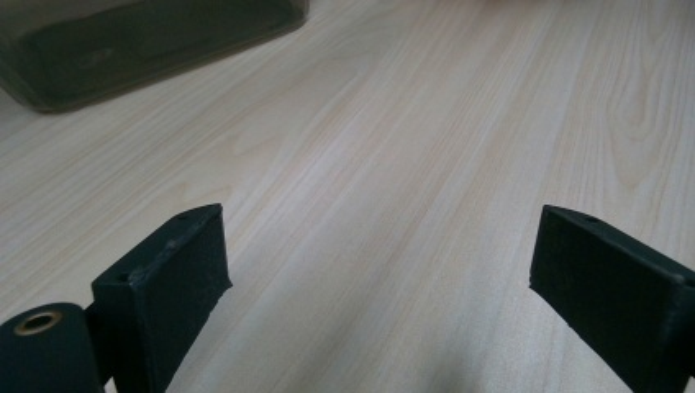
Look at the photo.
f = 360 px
- point 281,249/point 187,71 farther from lens: Point 187,71.
- point 274,67 to point 82,215 dist: 140 millimetres.
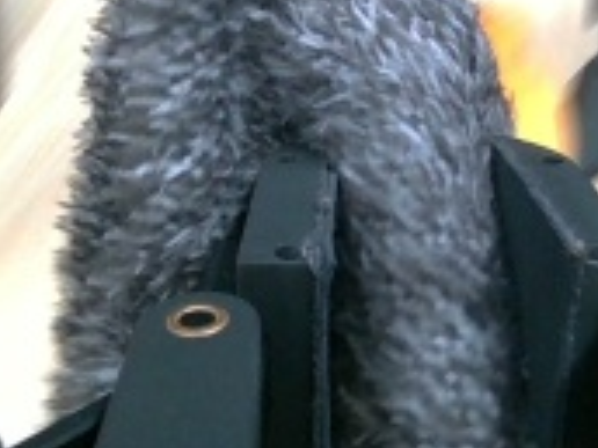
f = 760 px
- point 450,178/point 5,168 farther from lens: Point 5,168.
- point 568,234 to point 391,210 dist: 21 millimetres.
